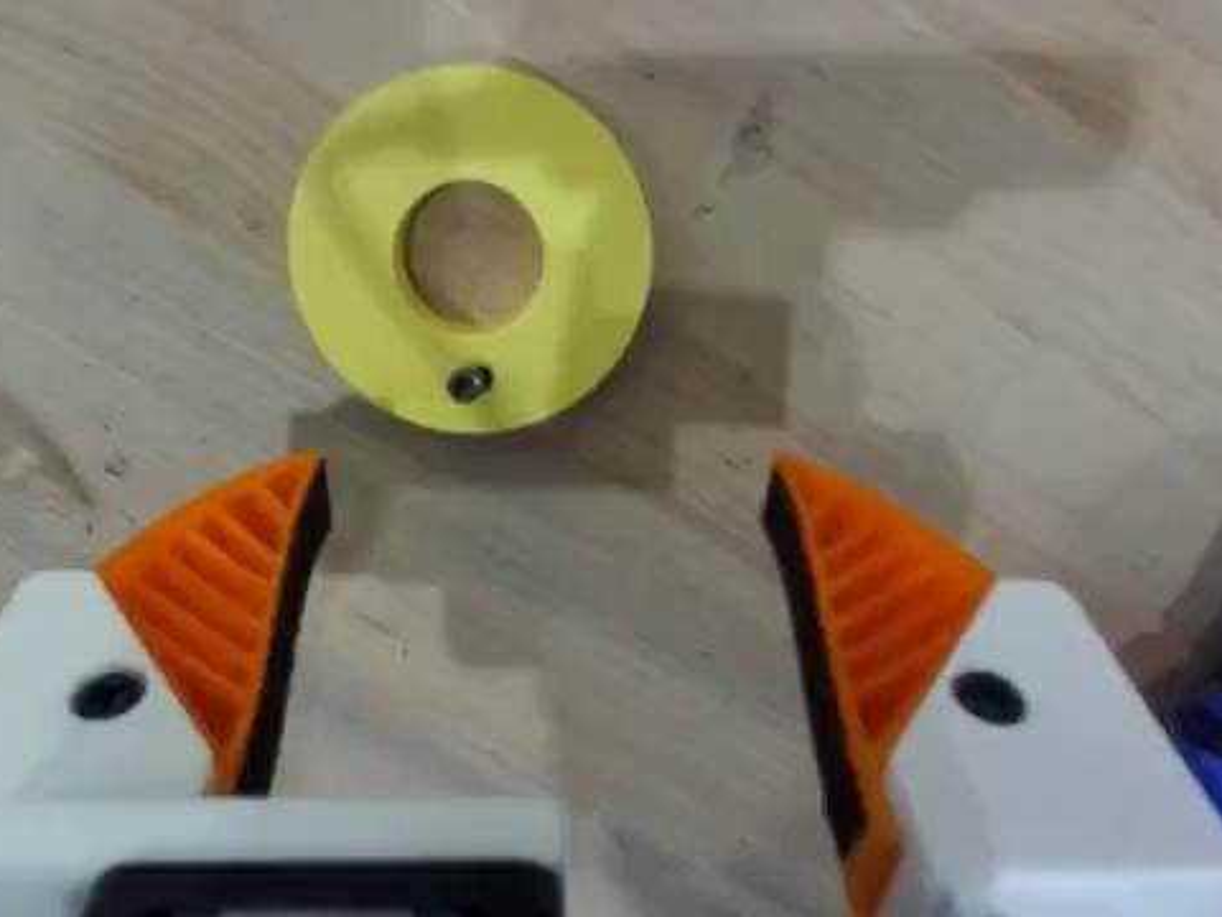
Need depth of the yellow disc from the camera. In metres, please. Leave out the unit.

0.223

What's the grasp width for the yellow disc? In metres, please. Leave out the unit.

0.090

